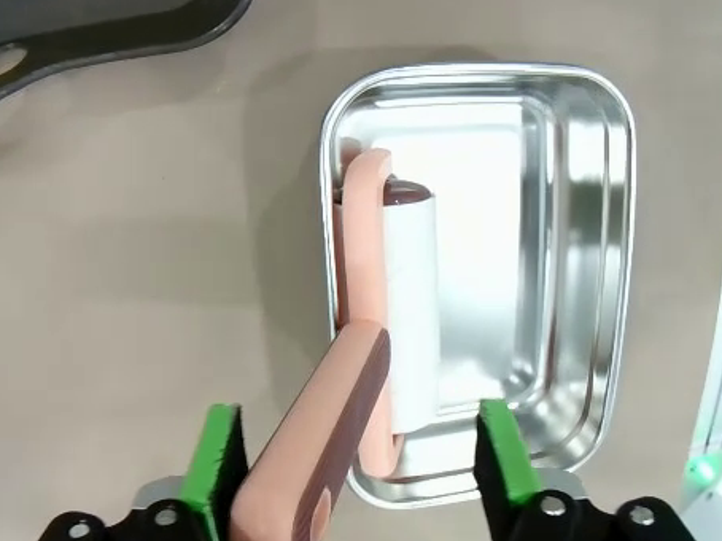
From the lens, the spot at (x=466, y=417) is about 11 inches away.
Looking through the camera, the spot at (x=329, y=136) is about 8 inches away.
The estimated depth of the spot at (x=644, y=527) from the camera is 4 inches.
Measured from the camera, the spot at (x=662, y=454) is 13 inches away.
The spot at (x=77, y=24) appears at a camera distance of 8 inches.
